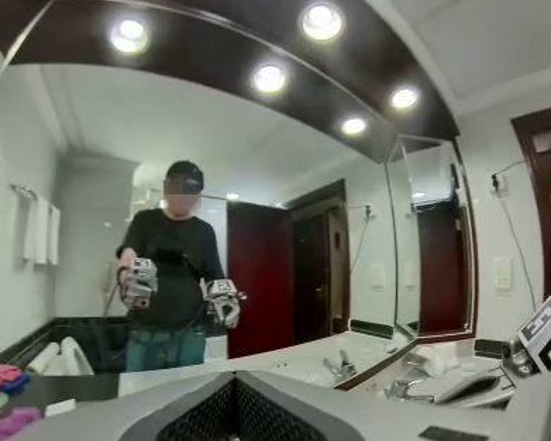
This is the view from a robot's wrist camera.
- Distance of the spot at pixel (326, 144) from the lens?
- 5.1 feet
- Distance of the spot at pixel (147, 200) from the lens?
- 5.1 feet
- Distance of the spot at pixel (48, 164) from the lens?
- 3.0 feet
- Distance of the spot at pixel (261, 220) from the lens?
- 6.9 feet
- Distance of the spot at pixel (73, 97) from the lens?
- 2.6 feet
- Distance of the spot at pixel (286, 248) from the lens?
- 7.3 feet
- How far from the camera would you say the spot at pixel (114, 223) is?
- 4.3 feet
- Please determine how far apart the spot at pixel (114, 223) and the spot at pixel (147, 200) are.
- 1.1 feet
